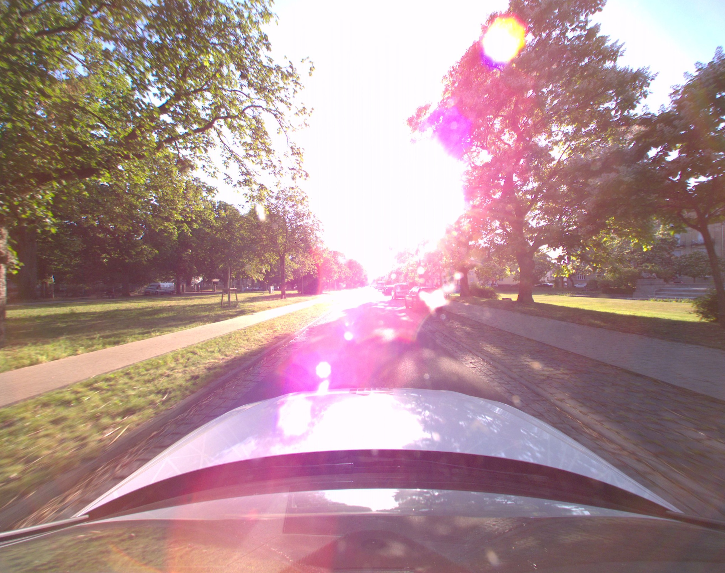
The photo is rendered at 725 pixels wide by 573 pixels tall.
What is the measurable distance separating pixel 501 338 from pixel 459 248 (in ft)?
39.4

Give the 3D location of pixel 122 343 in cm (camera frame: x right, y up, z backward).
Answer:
(-619, -147, -686)

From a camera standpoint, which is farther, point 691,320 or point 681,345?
point 691,320

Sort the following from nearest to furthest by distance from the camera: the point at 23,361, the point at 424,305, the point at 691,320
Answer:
the point at 23,361 → the point at 691,320 → the point at 424,305

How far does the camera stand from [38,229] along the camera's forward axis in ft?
19.4

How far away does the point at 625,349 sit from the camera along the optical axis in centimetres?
580

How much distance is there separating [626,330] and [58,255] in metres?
17.6

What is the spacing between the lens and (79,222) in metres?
9.53

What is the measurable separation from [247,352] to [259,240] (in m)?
19.1

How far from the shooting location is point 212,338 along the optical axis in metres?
7.53

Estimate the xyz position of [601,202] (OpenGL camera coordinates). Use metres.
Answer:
(6.57, 2.28, -7.60)

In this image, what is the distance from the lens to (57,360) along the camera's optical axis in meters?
5.24

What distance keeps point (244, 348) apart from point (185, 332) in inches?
126

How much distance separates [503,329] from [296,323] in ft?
25.4

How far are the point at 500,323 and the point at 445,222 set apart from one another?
7763mm

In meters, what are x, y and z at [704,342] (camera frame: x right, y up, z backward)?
(7.24, -1.21, -5.84)

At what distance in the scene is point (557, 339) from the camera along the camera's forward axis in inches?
277

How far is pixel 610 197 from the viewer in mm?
7620

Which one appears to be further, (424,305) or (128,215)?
(424,305)

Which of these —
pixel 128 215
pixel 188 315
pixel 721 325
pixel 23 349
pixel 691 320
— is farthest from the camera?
pixel 188 315

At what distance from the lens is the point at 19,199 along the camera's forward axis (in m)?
5.43

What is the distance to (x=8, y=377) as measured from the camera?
417 cm

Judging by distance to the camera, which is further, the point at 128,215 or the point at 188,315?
the point at 188,315
